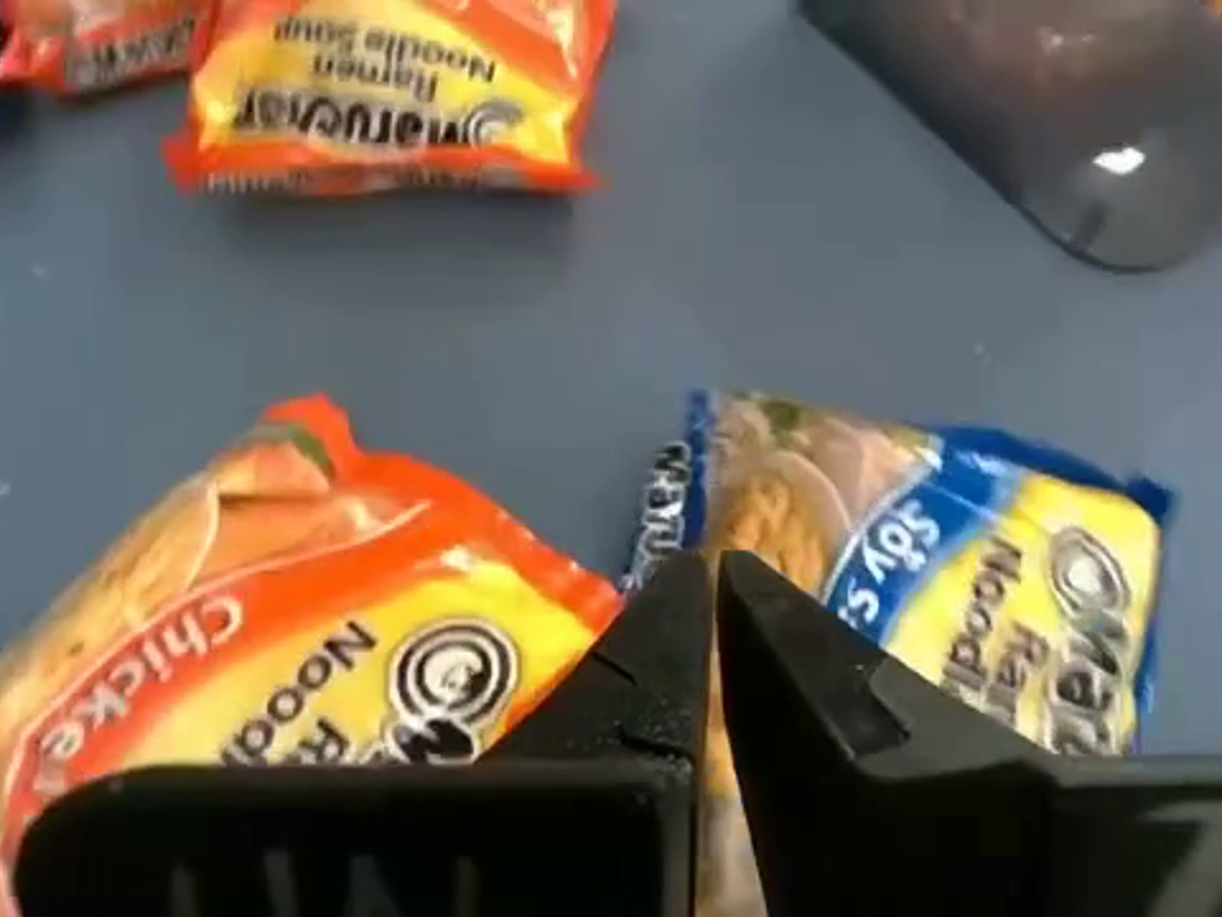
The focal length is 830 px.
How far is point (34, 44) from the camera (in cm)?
27.0
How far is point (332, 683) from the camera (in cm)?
14.5
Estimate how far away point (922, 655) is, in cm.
14.8
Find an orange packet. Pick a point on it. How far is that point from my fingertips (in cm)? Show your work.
Where the fingertips would meet: pixel (729, 593), depth ≈ 10.9 cm
Orange packet: pixel (362, 98), depth ≈ 23.4 cm
Ahead = object depth - fingertip depth = 23.4 - 10.9 = 12.5 cm
Right of the fingertips ≈ -9.2 cm
Down from the fingertips ≈ -11.9 cm
Distance = √(ahead² + right² + down²) = √(12.5² + (-9.2)² + (-11.9)²) = 19.6 cm
